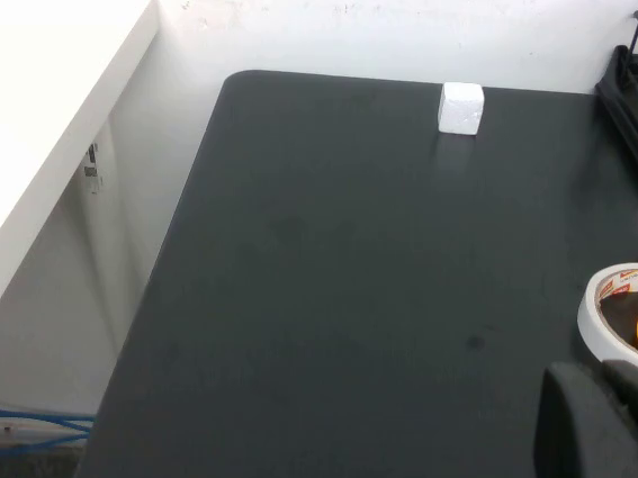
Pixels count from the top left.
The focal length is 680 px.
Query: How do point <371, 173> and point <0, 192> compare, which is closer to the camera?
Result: Point <0, 192>.
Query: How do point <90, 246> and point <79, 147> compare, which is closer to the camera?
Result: Point <79, 147>.
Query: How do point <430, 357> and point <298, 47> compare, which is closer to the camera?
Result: Point <430, 357>.
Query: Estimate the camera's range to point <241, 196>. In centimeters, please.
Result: 52.3 cm.
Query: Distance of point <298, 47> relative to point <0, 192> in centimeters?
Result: 33.4 cm.
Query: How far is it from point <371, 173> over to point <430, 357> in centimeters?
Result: 19.9 cm.
